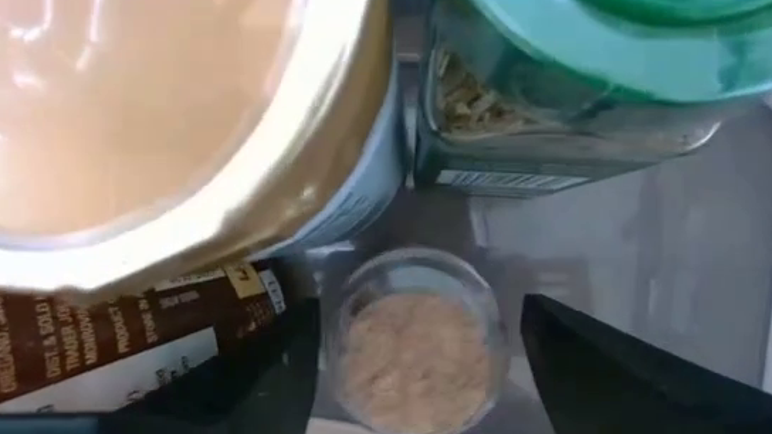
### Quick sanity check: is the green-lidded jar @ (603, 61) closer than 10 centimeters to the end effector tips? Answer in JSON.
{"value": true}

